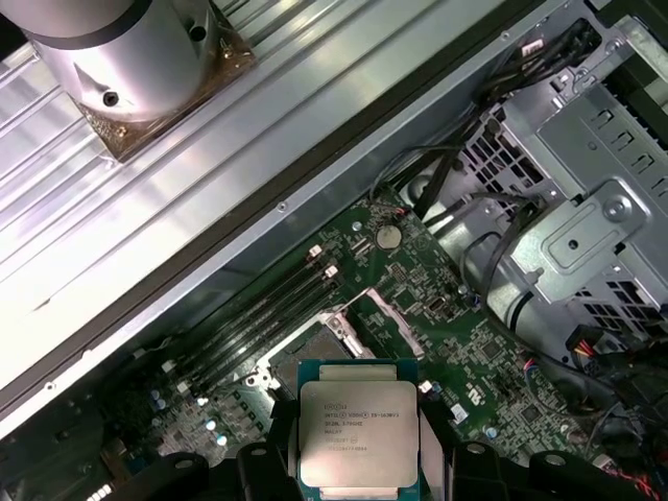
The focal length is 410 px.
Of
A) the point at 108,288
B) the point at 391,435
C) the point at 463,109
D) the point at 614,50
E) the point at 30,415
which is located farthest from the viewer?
the point at 108,288

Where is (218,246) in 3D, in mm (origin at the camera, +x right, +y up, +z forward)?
(-54, 4, 194)

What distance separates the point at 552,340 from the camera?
343mm

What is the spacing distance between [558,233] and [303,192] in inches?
6.62

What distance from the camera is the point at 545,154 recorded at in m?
0.264

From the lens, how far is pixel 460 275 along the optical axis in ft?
1.092

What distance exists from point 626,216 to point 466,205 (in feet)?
0.402

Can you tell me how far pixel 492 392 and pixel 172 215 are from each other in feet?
1.010

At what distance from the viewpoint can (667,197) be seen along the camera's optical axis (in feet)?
0.844

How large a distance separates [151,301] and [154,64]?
21.9cm

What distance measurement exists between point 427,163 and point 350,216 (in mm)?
85

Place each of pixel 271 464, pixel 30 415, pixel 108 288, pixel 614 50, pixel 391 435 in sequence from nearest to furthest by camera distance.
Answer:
pixel 271 464 → pixel 391 435 → pixel 30 415 → pixel 614 50 → pixel 108 288

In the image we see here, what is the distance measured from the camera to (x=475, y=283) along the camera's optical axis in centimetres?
34.0

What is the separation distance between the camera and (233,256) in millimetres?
195

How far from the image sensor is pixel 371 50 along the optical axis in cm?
36.6

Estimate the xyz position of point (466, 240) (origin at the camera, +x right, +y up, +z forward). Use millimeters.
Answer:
(113, 13, 354)

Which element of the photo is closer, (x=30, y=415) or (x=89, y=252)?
(x=30, y=415)

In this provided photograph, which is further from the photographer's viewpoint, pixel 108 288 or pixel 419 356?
pixel 108 288

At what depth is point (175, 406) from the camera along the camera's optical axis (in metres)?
0.334

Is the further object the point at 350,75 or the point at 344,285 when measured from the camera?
the point at 350,75

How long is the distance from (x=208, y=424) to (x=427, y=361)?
18.2 cm

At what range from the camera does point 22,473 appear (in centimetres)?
21.8

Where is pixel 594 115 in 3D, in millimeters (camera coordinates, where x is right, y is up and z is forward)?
(168, 90, 263)
